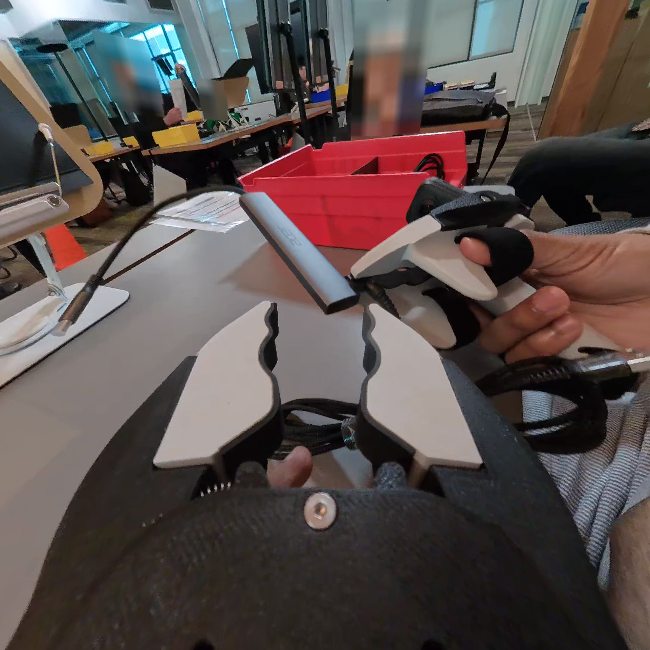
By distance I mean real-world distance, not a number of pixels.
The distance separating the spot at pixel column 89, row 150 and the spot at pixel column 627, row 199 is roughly 504.6 centimeters.
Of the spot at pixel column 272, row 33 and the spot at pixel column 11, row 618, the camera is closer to the spot at pixel column 11, row 618.
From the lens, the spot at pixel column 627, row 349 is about 14.4 centimeters away.
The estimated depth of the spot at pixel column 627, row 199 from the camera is 92.6 centimeters.
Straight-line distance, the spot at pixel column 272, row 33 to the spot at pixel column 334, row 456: 124.2 centimeters.
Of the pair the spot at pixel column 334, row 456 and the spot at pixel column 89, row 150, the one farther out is the spot at pixel column 89, row 150.
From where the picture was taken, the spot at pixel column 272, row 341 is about 10.3 centimeters away.
